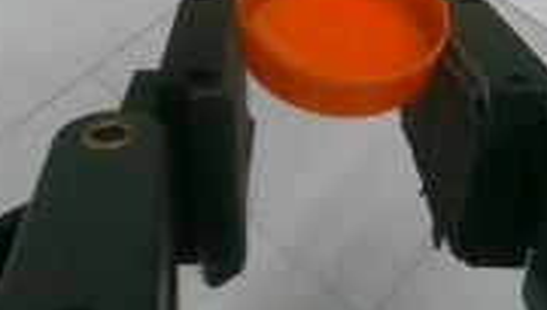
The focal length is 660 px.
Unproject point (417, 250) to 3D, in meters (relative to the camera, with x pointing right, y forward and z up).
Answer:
(0.032, 0.147, -0.021)

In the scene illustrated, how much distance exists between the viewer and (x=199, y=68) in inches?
3.04

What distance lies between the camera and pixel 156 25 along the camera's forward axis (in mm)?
174

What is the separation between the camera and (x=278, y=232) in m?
0.148

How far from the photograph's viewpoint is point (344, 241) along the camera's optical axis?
14.8 centimetres

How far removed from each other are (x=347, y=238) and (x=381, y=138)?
0.091ft

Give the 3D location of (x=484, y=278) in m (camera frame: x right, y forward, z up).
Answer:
(0.046, 0.145, -0.026)

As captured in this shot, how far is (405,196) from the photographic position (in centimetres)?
15.4

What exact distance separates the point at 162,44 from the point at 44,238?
119 millimetres

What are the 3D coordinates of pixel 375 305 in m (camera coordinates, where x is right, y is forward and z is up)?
(0.021, 0.141, -0.031)

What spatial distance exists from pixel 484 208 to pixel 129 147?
4.4 centimetres

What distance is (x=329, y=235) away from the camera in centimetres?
14.8

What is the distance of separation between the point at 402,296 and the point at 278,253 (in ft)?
0.092

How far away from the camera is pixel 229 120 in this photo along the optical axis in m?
0.076

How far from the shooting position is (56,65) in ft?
0.548

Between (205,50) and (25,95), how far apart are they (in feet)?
0.318

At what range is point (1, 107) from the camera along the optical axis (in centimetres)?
16.1
